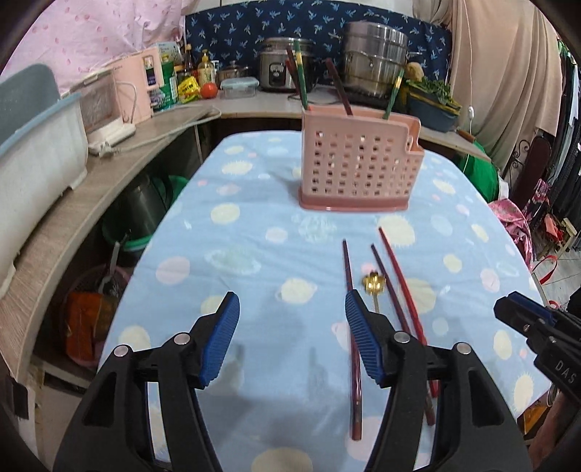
**Question:** Camera-to-point [417, 355] range? Answer in inches. Number only.
**Answer:** 2.4

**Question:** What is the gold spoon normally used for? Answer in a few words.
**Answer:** Stirring or scooping food

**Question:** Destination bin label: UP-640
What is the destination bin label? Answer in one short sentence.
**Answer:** The destination bin label is UP-640.

**Question:** Measure how far the small gold spoon at [373, 284] and the steel steamer pot at [373, 57] are from each other. Answer in inches. Number only.
**Answer:** 31.8

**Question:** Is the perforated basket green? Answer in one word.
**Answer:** No

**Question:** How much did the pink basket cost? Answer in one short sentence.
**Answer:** The photo can't tell me what the basket cost.

**Question:** how far is it the blue dotted tablecloth at [254, 236] to the pink perforated utensil holder at [358, 163]
Answer in inches. Number only.
**Answer:** 6.7

